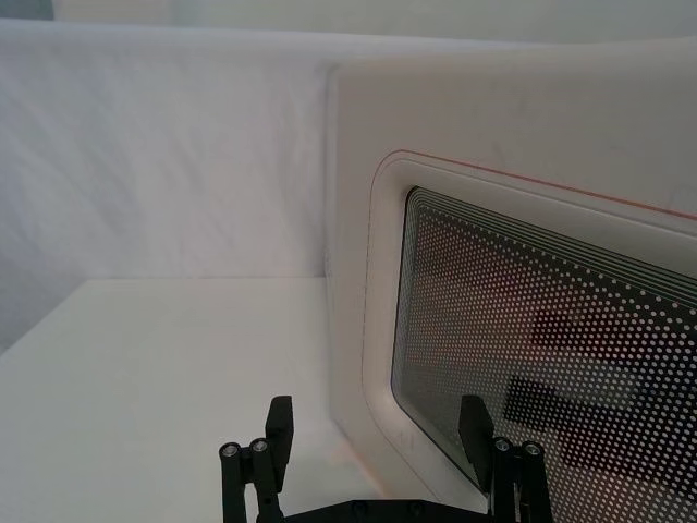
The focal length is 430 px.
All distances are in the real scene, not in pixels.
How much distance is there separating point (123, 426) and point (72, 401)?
0.054 meters

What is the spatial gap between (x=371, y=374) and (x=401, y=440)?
0.136 ft

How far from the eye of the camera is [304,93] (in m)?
0.483

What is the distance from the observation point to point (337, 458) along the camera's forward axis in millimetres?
306

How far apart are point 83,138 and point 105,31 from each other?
11.5 cm

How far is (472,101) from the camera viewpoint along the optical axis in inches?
6.48

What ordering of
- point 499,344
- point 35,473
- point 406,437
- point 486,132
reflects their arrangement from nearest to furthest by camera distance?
point 486,132, point 499,344, point 406,437, point 35,473

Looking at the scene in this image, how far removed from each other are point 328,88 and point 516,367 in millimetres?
400

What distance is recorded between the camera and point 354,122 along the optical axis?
232 millimetres

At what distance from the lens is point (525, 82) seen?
0.144 metres

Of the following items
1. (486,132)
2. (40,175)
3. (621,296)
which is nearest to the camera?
(621,296)

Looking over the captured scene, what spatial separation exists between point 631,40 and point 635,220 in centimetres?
68.6

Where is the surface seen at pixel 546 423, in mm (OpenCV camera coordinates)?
(77, 64, 170)

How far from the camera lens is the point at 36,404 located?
32.9 centimetres

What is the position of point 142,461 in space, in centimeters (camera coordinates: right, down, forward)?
(-14.4, 13.7, 29.3)

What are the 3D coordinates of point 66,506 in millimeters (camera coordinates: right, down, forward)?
(-174, 149, 261)

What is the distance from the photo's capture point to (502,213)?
0.543 ft

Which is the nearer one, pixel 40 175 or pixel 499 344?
pixel 499 344

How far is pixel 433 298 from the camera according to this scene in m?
0.214

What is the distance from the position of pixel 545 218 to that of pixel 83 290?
1.718 ft

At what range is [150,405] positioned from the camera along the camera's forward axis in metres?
0.339

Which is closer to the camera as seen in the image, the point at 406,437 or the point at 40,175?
the point at 406,437

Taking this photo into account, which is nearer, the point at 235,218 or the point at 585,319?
the point at 585,319
